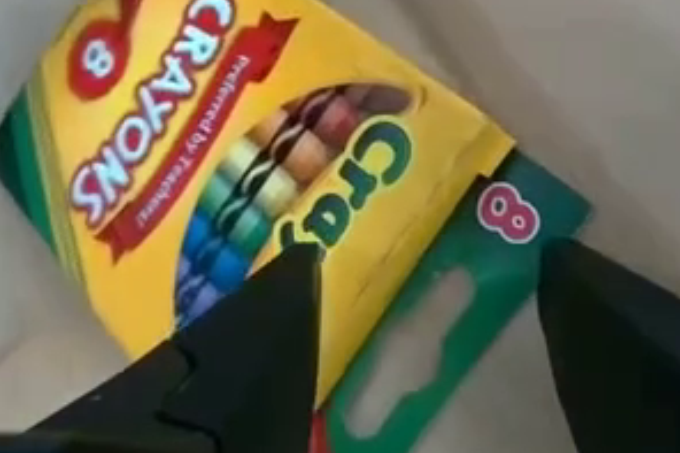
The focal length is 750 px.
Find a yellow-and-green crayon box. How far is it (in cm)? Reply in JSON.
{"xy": [221, 134], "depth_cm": 12.1}
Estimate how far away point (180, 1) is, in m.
0.133
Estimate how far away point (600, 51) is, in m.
0.111
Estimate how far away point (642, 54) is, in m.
0.108
